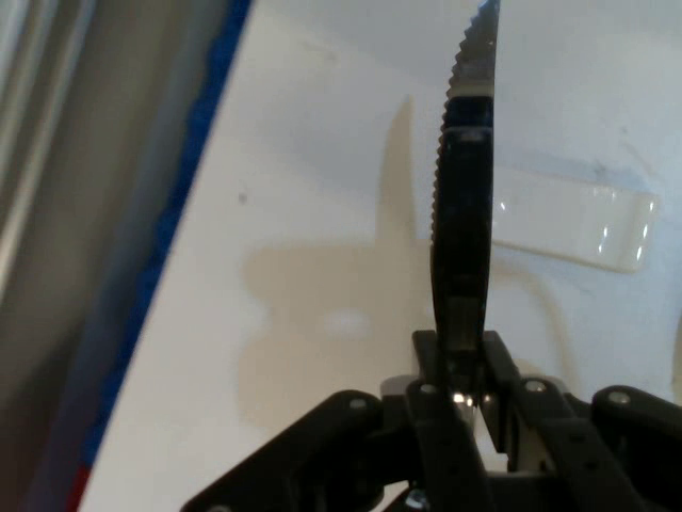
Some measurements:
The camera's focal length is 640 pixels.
Tell me the distance between the tabletop at (321, 161) and the knife at (464, 213).
Answer:
16.3 cm
Which of the point at (466, 126) and the tabletop at (321, 161) is the camera farther from?
Answer:
the tabletop at (321, 161)
What distance separates the point at (188, 222) from the camera?
Answer:
32.6 cm
What's the camera depth reading for the knife at (464, 213)?
Answer:
15.2 cm
If I'm looking through this camera, how far away is the point at (438, 96)?
Answer:
29.2 cm
Which one is more distant from the lens: the point at (400, 189) or the point at (58, 66)?
Answer:
the point at (58, 66)
